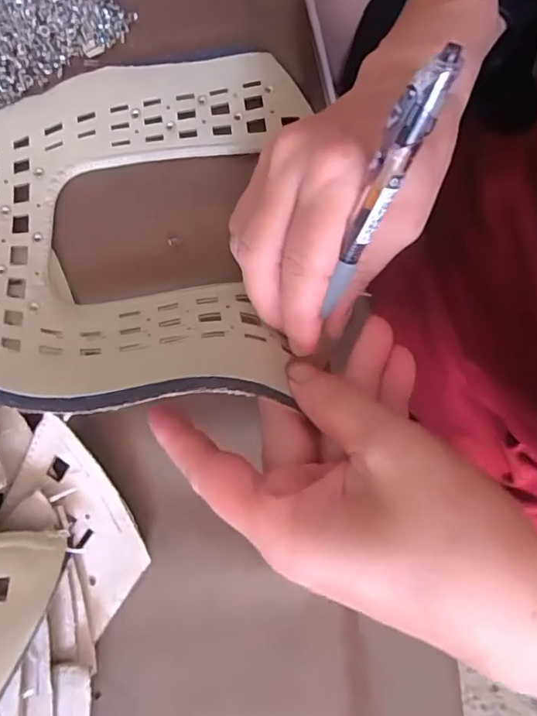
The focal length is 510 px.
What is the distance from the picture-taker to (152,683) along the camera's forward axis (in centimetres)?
24.2

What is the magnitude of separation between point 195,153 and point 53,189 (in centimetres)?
7.8

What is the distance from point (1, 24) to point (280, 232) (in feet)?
0.706

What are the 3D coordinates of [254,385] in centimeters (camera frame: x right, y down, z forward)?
(-0.9, 0.4, 21.2)

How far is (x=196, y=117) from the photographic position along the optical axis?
0.250 meters

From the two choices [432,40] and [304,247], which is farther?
[432,40]

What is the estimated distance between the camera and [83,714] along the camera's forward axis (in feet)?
0.727

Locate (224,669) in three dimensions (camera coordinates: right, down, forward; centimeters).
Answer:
(-2.3, 12.0, 24.5)

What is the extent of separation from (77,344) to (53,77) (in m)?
0.161

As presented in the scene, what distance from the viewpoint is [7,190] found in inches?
9.47

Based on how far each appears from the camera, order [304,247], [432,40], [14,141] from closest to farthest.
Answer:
[304,247]
[432,40]
[14,141]

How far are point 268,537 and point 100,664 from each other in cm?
11.0

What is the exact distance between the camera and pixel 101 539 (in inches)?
9.20

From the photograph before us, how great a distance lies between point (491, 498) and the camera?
177mm

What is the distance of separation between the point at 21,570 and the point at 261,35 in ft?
0.931

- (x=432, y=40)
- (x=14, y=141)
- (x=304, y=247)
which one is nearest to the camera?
(x=304, y=247)

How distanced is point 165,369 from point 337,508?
82 mm

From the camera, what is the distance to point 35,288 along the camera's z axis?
23.5cm

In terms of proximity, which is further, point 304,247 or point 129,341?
point 129,341

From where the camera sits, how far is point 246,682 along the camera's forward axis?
246 millimetres

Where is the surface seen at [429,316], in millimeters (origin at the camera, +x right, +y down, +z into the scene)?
(99, -38, 348)

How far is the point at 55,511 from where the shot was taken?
0.227 metres
